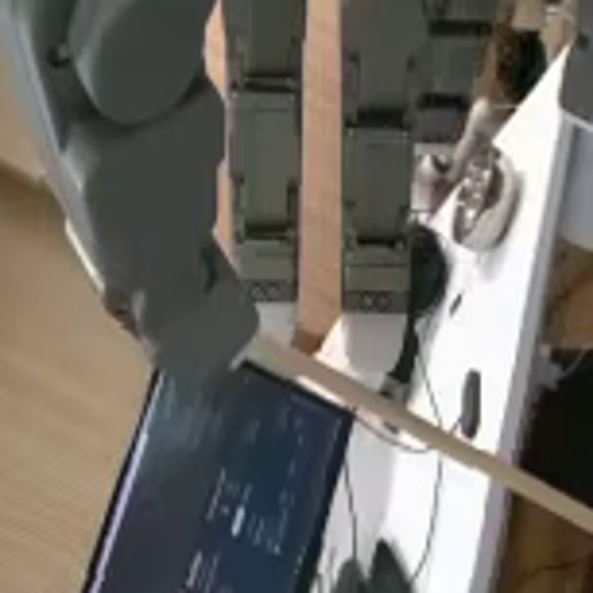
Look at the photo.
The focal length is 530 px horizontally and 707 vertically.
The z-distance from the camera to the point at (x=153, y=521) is 0.853 meters.
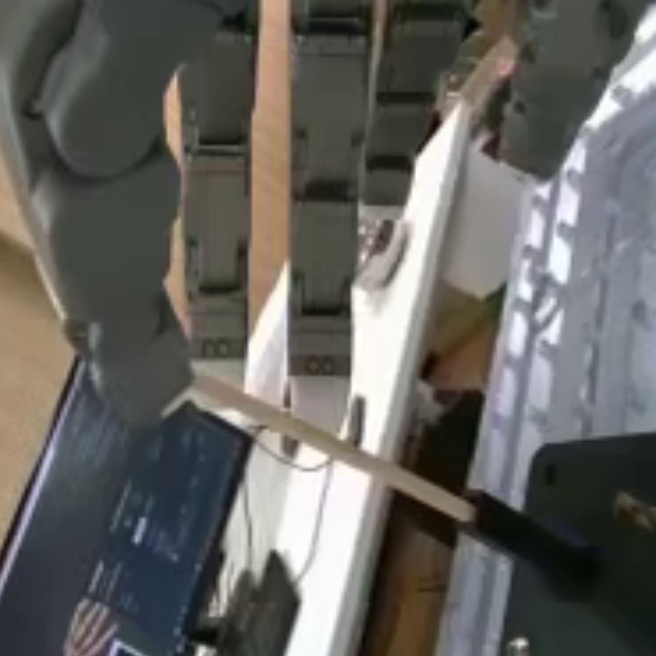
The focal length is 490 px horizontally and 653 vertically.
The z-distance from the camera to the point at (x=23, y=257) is 2.369 meters.
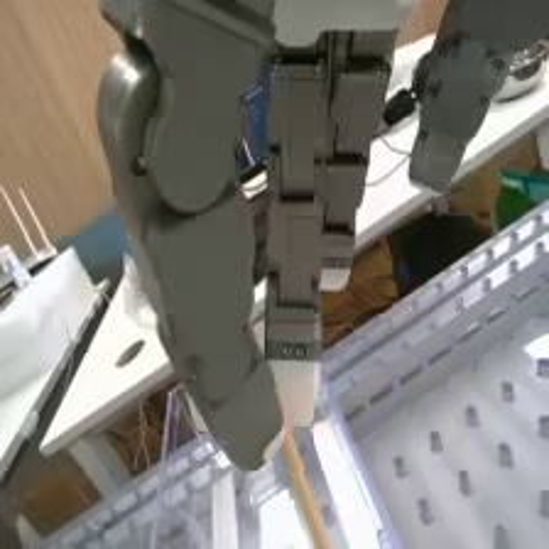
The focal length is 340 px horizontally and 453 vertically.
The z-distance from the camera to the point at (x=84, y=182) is 2.383 meters.
